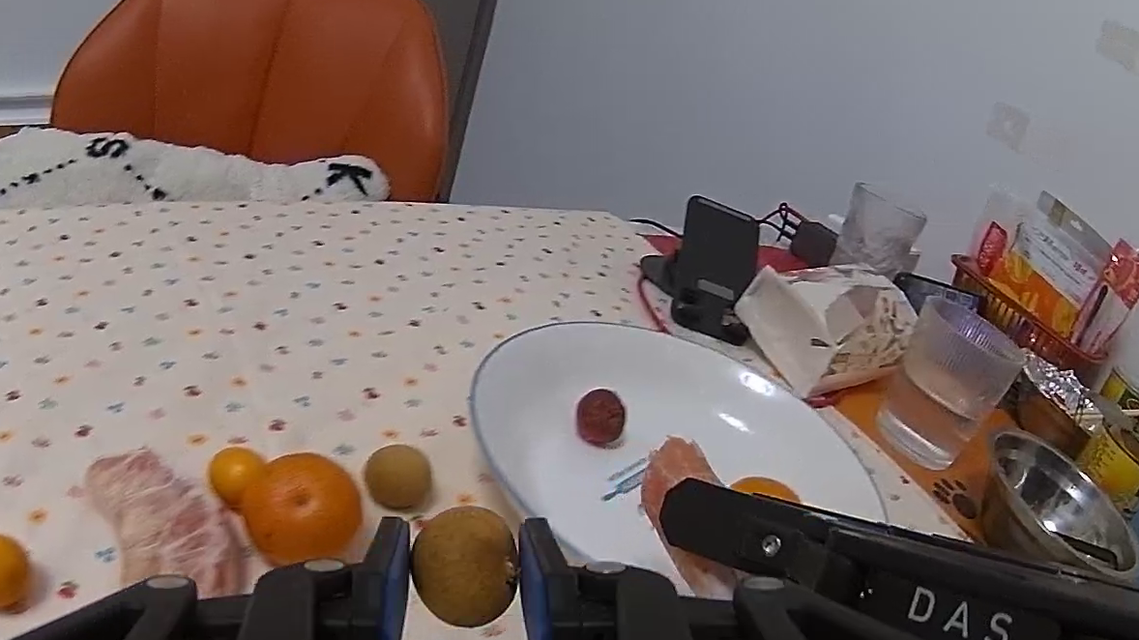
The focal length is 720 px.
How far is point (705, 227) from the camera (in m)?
0.530
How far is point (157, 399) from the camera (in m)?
0.310
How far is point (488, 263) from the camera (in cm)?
51.5
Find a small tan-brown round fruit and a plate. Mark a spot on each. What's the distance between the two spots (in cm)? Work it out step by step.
Small tan-brown round fruit: pixel (466, 554), depth ≈ 13.9 cm
Plate: pixel (681, 388), depth ≈ 38.5 cm
Gap in the image plane ≈ 11.9 cm
Depth gap = 38.5 - 13.9 = 24.6 cm
Total distance = √(gap in the image plane² + depth gap²) = √(11.9² + 24.6²) = 27.3 cm
